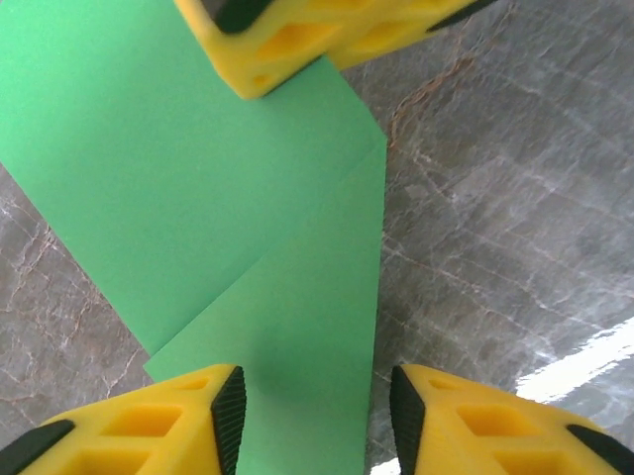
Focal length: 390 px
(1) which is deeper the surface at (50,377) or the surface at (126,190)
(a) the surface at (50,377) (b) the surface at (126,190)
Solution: a
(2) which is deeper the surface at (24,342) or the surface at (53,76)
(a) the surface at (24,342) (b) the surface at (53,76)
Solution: a
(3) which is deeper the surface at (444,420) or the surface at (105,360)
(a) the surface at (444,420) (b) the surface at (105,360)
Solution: b
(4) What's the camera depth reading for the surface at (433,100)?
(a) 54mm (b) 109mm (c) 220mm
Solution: b
